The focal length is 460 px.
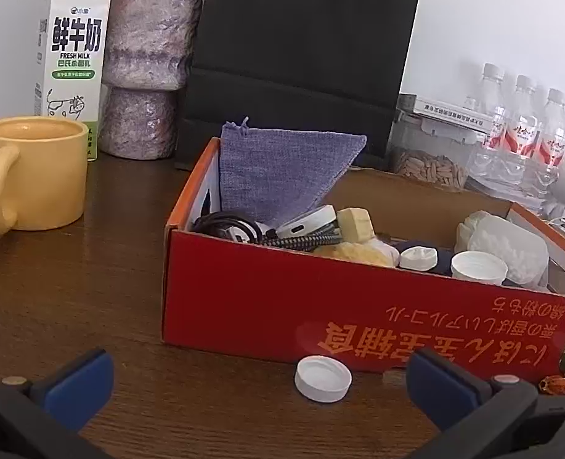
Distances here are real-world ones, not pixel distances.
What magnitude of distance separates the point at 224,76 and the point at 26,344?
1.339 feet

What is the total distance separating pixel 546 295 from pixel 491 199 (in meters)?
0.238

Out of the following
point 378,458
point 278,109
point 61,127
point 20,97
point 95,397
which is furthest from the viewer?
point 20,97

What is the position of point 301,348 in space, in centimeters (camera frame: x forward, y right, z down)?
(24.7, 1.1, 6.5)

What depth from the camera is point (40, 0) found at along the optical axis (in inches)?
22.58

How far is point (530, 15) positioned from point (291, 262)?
64.8 cm

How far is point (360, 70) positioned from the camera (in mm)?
528

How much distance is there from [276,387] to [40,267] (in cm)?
18.5

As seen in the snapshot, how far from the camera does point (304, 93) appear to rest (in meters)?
0.540

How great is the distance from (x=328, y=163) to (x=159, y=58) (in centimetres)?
28.6

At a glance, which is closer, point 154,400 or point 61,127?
point 154,400

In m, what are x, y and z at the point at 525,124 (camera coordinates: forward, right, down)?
(0.617, 0.369, -0.159)

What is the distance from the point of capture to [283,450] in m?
0.193

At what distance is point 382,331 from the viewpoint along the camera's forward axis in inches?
9.61

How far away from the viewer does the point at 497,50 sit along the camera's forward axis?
620 millimetres

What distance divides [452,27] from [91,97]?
51.4 centimetres

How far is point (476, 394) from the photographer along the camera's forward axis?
0.314 ft

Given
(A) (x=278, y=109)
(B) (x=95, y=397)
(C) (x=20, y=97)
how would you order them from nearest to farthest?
1. (B) (x=95, y=397)
2. (A) (x=278, y=109)
3. (C) (x=20, y=97)

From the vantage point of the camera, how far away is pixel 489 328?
24.8 cm

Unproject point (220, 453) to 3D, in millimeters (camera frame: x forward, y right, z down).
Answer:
(184, -26, 98)

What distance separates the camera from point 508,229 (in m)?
0.341
